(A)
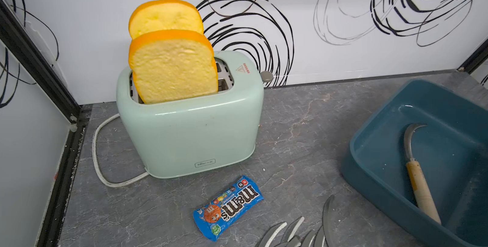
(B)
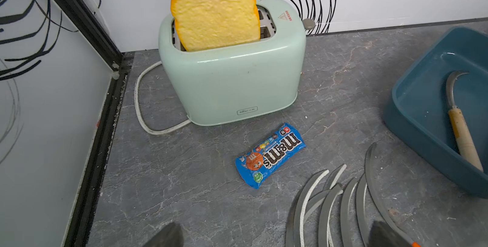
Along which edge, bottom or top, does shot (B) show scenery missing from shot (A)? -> bottom
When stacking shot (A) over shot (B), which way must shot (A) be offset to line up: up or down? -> up
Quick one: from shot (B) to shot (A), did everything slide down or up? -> down
